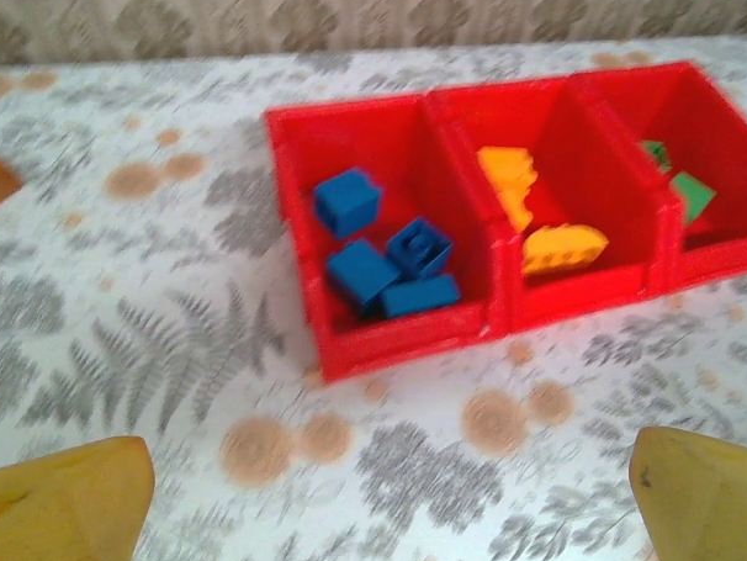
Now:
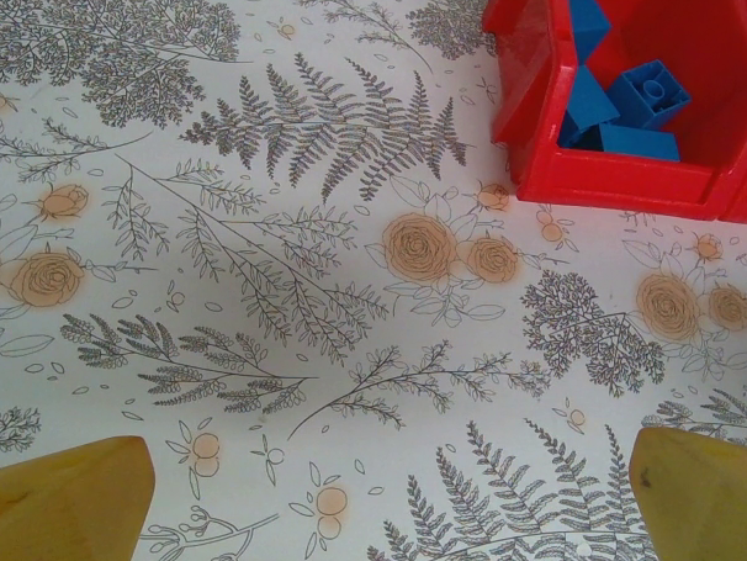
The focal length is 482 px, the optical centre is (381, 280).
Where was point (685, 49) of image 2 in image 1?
[441, 198]
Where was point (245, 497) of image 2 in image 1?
out of view
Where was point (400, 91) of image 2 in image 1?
[216, 306]
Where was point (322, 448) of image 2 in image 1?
out of view
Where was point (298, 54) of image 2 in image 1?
[120, 302]
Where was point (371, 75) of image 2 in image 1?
[188, 300]
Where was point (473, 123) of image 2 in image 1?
[288, 311]
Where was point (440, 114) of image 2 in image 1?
[256, 313]
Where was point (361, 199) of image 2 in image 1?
[196, 421]
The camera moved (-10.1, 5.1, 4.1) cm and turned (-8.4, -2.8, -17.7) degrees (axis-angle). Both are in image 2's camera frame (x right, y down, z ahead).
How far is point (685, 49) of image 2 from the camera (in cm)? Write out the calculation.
Match in image 1: (441, 198)
Lens distortion: small
Without the rotation = (441, 198) rotated by (8.4, 2.8, 17.7) degrees = (501, 150)
Shift in x = 501 - 685 = -184 px
Pixels from centre = 501 - 381 = 120 px
Depth = (focal length * move right - pixels from centre * move ahead) / shift = (482 * (-10.1) - 120 * 4.1) / (-184) = (-4868.2 - 492) / (-184) = -5360.2 / (-184) = 29.1 cm
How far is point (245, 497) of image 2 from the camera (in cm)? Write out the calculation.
Match in image 1: out of view, so can't triangulate
Depth ~ 19.8 cm
